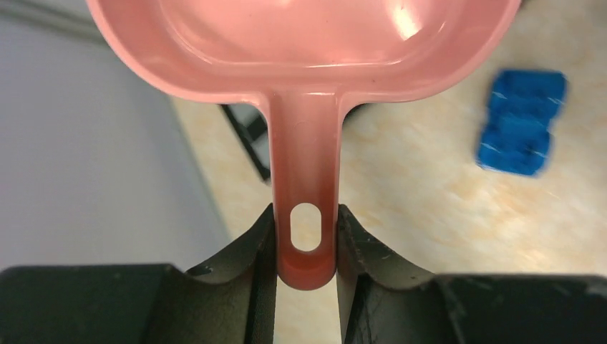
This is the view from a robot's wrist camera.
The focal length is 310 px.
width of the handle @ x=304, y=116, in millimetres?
25
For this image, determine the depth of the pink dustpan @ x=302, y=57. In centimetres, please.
12.3
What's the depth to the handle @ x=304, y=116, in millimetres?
111
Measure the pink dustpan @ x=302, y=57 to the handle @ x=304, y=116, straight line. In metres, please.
0.028
